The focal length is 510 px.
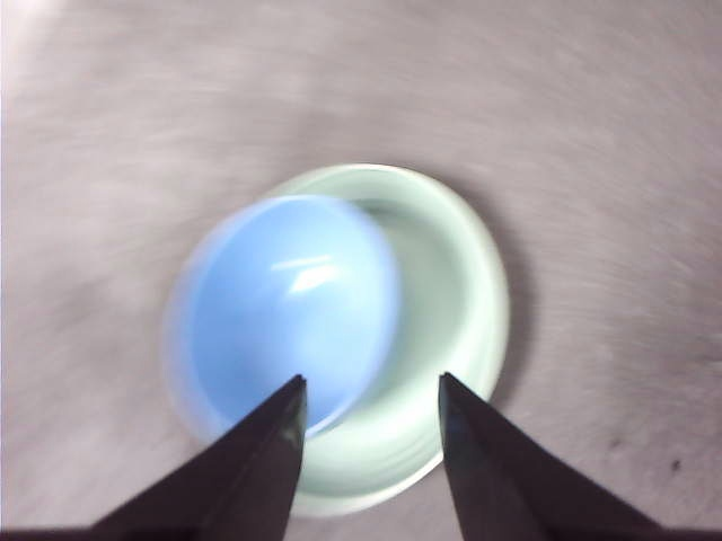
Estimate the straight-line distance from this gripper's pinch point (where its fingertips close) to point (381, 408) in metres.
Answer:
0.158

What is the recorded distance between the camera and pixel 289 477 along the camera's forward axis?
0.104 metres

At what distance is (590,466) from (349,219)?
16.6 cm

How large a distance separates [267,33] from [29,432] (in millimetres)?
382

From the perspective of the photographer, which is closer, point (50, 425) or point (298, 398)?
point (298, 398)

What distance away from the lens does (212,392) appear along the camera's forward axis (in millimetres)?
279

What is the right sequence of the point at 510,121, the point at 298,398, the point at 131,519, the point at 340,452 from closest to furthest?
the point at 131,519
the point at 298,398
the point at 340,452
the point at 510,121

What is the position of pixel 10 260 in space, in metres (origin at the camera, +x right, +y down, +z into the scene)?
(-0.356, -0.008, 0.506)

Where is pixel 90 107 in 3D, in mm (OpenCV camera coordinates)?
(-292, -169, 536)

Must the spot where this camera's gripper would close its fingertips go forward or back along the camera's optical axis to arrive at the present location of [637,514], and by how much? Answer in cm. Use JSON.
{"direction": "back", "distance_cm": 5.4}

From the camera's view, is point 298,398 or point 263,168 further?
point 263,168

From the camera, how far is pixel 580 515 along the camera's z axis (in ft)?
0.224

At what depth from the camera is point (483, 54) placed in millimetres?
331

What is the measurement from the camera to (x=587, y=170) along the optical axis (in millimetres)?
274

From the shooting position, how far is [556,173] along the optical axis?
0.281 metres

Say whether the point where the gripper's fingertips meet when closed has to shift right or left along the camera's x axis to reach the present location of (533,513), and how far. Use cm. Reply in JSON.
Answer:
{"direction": "right", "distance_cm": 2.1}

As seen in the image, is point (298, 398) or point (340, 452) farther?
point (340, 452)

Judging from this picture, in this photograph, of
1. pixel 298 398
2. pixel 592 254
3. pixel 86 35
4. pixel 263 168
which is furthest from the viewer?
pixel 86 35

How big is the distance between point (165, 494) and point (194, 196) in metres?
0.368

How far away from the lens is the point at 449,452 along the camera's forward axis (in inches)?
4.24

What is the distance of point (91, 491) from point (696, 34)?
471mm

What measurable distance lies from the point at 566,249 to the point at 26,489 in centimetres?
42.2

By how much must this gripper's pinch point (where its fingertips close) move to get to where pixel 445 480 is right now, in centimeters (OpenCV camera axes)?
(3.6, 7.6, 13.2)

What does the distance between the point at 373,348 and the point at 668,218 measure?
164mm

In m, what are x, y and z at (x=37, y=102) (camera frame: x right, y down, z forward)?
(-0.387, -0.195, 0.594)

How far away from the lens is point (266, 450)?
0.291 ft

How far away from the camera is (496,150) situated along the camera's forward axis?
30.3 centimetres
